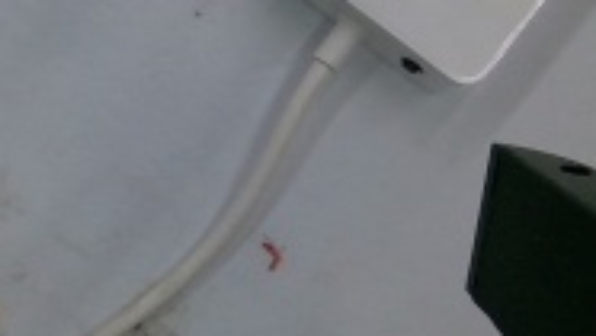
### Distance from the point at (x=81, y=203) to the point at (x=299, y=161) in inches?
3.2

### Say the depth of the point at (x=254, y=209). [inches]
10.2

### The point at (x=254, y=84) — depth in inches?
10.2

